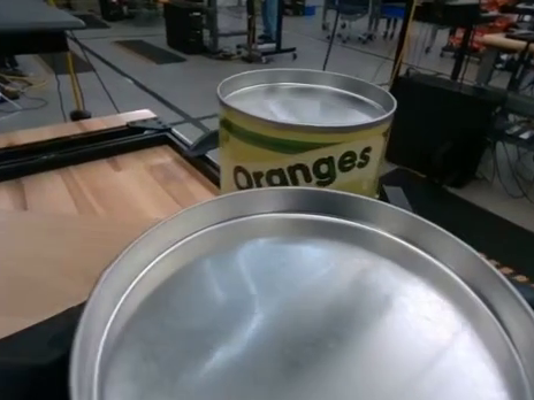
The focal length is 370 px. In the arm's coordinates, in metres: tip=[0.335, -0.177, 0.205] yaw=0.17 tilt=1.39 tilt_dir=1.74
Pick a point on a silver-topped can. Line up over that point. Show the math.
Silver-topped can: at (315, 310)
Where the gripper would land: (319, 272)
Offset right in the image ≈ -0.004 m
Offset up in the image ≈ -0.025 m
Image right, in the arm's axes = (cos(yaw), sin(yaw)) = (cos(0.17), sin(0.17)) = (0.986, 0.169)
Image up, in the arm's axes = (-sin(yaw), cos(yaw)) = (-0.169, 0.986)
Move = offset right * image right + offset up * image up = -0.004 * (0.986, 0.169) + (-0.025) * (-0.169, 0.986) = (0.000, -0.025) m
Target = tip + move = (0.335, -0.177) + (0.000, -0.025) = (0.335, -0.202) m
Length of the move = sqrt(0.000^2 + (-0.025)^2) = 0.025 m
Already lined up (within 0.02 m)? 0.025 >= 0.02, so no
